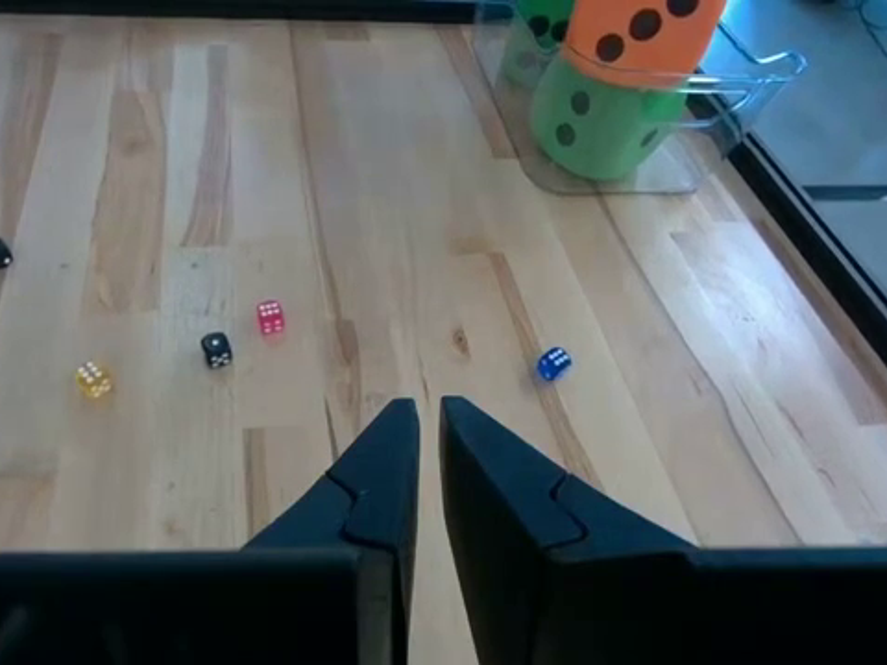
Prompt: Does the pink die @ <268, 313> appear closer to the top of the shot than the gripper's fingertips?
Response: yes

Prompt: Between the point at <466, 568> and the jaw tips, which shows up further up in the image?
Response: the jaw tips

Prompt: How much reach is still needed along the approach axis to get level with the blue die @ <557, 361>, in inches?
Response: approximately 8.6 inches

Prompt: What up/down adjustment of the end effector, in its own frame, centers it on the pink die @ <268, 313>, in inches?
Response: down by 2.2 inches

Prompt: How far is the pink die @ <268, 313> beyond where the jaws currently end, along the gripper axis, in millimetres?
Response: approximately 229 millimetres

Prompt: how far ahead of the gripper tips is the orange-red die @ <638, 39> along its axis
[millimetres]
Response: approximately 312 millimetres

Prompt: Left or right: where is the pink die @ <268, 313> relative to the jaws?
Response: left

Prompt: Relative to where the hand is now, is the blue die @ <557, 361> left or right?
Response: right

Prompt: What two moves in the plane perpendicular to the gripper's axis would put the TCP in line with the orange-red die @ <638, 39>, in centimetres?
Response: right by 14.5 centimetres / up by 9.4 centimetres

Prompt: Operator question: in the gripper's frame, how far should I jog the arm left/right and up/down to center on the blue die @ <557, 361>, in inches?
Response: right by 3.4 inches / down by 3.2 inches

